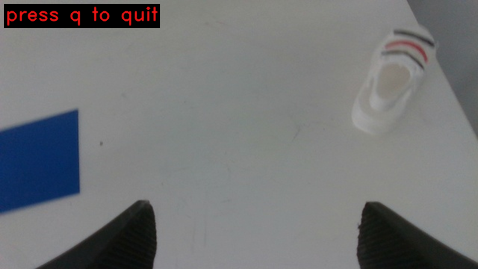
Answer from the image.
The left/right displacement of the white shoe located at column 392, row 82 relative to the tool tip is 12.8 cm right.
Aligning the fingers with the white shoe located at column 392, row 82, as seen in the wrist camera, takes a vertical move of 1.3 cm up.
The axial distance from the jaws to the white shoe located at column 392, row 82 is 19.6 cm.
